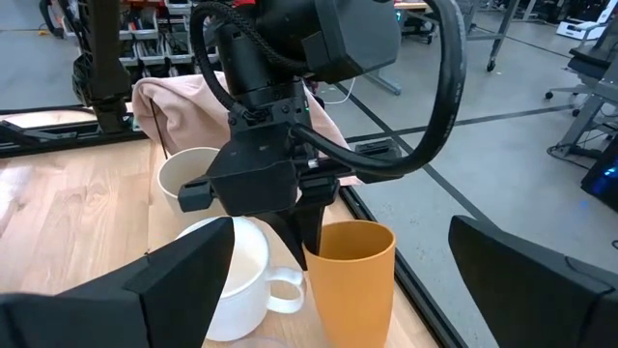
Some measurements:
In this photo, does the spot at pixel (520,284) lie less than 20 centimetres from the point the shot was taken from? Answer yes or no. Yes
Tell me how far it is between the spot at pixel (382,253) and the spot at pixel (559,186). 227.1 centimetres or so.
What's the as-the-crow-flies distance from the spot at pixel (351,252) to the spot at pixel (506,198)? Just about 188.6 centimetres.
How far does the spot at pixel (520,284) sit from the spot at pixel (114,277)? ~9.2 centimetres
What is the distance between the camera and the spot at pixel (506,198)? I'd estimate 182.4 centimetres.
